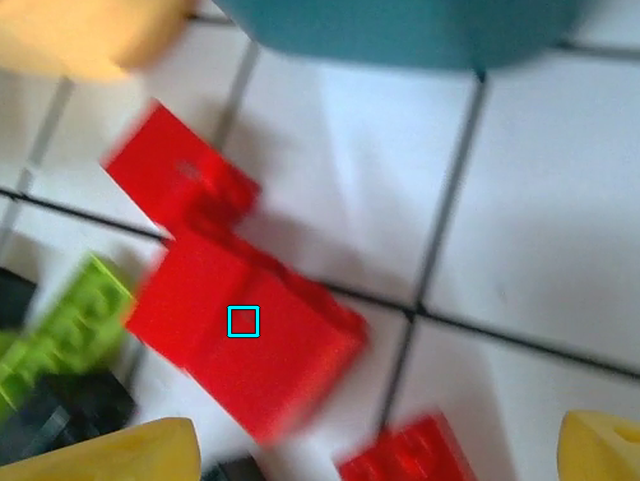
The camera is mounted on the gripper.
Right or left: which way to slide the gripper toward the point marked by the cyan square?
left
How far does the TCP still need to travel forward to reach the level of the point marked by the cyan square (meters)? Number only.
0.055
